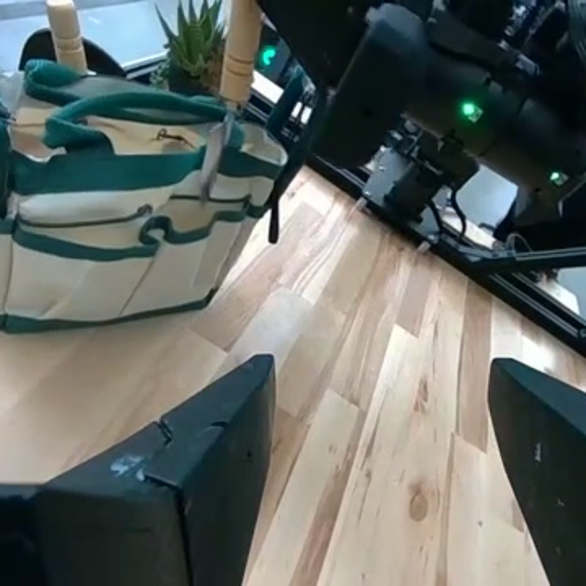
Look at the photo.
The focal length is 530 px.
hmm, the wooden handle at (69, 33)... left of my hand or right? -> left
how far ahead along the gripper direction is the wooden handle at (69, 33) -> about 26.4 cm
